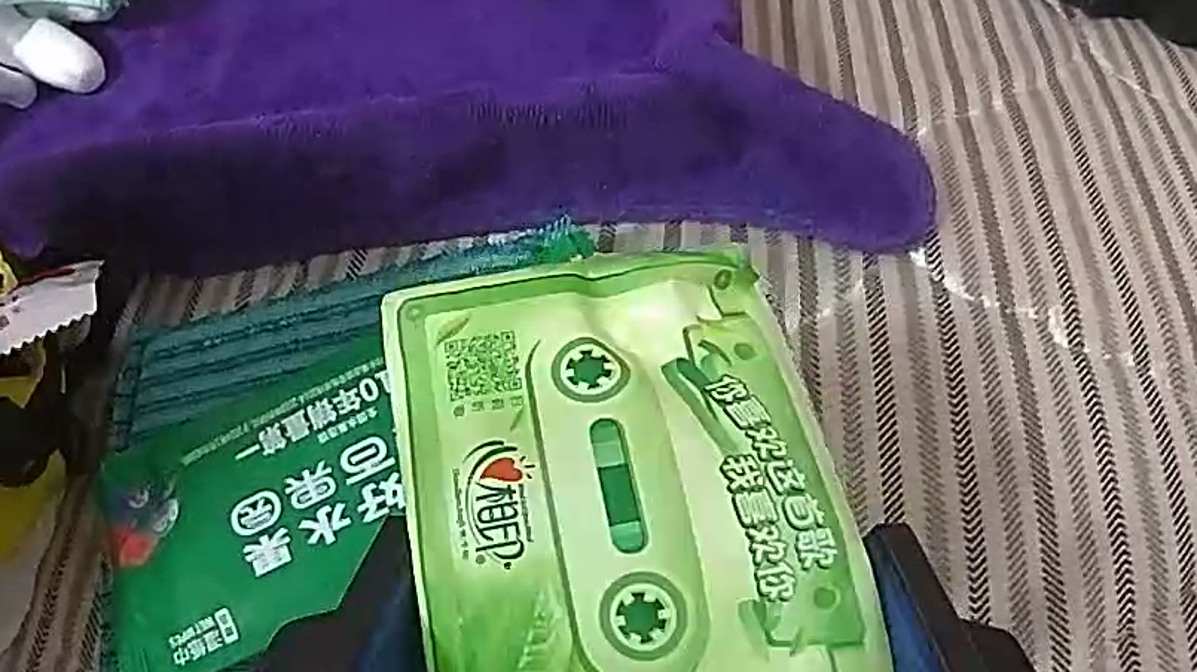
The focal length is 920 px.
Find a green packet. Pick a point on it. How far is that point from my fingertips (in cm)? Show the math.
Where the fingertips would meet: at (656, 557), depth ≈ 12.9 cm
Green packet: at (641, 567), depth ≈ 10.0 cm
Forward = object depth - fingertip depth = 10.0 - 12.9 = -2.9 cm
Right of the fingertips ≈ -0.2 cm
Down from the fingertips ≈ -0.7 cm
Distance = √(forward² + right² + down²) = √((-2.9)² + (-0.2)² + (-0.7)²) = 3.0 cm
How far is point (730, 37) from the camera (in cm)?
20.7
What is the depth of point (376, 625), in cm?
8.9
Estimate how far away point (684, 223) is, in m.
0.221
